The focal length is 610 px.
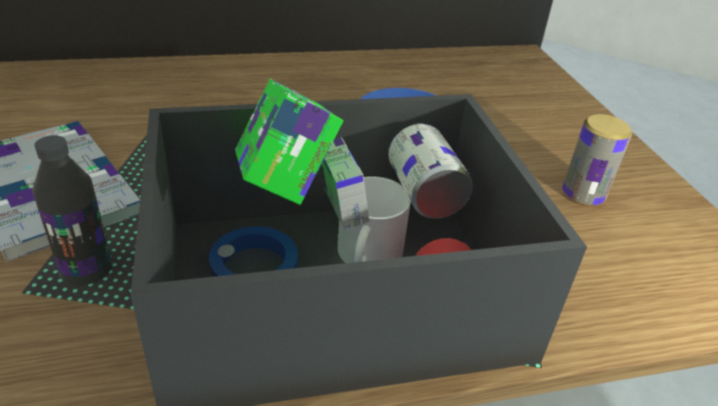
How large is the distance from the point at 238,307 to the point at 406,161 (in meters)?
0.296

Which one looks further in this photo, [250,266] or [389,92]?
[389,92]

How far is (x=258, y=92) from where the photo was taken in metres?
1.112

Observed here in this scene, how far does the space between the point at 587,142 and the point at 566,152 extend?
0.555 feet

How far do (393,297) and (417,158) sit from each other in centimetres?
21.4

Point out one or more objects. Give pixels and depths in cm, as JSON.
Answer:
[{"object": "bottle", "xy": [70, 215], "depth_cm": 64.7}, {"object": "mug", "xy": [378, 230], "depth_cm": 71.2}, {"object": "box", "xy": [285, 142], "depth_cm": 59.2}]

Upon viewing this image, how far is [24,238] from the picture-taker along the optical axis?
73.5 centimetres

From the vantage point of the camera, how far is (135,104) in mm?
1048

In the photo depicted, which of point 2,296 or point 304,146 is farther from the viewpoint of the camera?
point 2,296

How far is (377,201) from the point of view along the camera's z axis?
2.588ft

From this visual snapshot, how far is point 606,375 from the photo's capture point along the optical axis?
0.672 meters

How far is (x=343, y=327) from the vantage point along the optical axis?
1.821 feet

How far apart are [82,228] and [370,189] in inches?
13.39

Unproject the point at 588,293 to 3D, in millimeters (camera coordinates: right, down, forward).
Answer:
(286, 113, 754)

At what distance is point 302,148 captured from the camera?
0.598 metres

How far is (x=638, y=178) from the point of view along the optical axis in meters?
0.968

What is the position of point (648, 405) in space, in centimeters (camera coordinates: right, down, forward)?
(67.7, 47.3, 141.5)

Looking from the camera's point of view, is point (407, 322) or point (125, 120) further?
point (125, 120)
